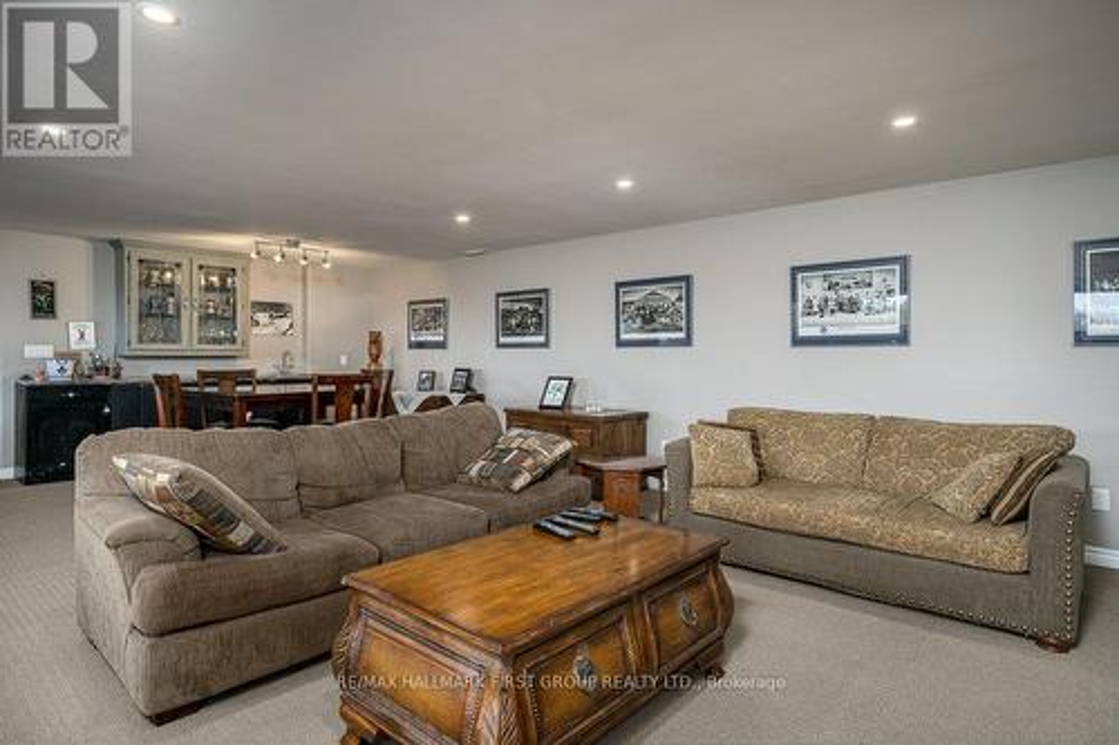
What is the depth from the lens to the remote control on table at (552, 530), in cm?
256.7
